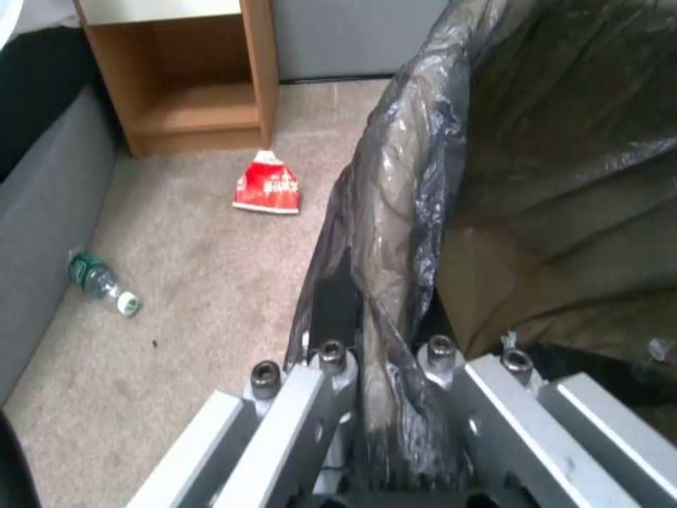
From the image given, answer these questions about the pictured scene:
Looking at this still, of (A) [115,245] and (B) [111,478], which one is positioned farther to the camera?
(A) [115,245]

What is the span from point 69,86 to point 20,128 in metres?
0.16

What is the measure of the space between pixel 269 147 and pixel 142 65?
428mm

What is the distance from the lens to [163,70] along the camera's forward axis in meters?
1.15

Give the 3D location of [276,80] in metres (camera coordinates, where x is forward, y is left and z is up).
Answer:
(1.181, 0.210, 0.453)

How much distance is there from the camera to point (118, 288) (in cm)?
69.6

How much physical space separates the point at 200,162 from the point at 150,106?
0.772 feet

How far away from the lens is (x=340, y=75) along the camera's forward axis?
48.65 inches

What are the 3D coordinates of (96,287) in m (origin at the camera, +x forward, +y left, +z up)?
(0.678, 0.474, -0.044)

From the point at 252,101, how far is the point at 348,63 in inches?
14.70

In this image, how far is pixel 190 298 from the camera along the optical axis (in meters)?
0.71

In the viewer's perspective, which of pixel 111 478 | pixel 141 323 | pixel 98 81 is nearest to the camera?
pixel 111 478

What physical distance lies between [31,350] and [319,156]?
0.70 m

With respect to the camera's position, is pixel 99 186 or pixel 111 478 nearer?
pixel 111 478

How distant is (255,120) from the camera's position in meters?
0.98

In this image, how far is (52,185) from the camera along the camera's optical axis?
0.67m

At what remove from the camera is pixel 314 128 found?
1.07 m

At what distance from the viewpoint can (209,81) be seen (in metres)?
1.12

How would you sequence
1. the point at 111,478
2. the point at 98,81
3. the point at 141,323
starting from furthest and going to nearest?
the point at 98,81, the point at 141,323, the point at 111,478

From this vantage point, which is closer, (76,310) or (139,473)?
(139,473)

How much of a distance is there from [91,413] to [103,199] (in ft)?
1.58

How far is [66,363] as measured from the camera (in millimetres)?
615

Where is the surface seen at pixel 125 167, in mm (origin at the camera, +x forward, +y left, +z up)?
(969, 595, 189)
